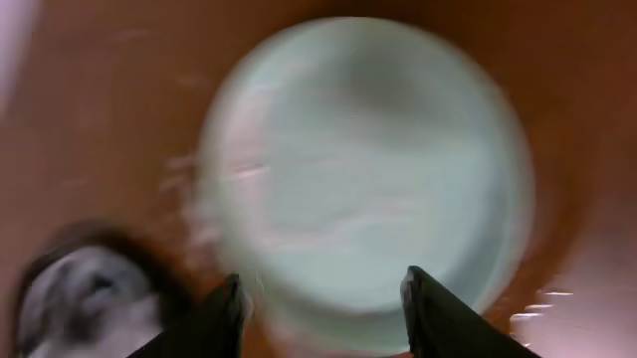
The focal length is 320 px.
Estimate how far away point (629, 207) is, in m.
0.15
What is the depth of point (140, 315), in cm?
31.2
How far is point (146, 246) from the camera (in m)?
0.31
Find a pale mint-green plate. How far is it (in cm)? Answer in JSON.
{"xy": [365, 177], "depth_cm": 20.8}
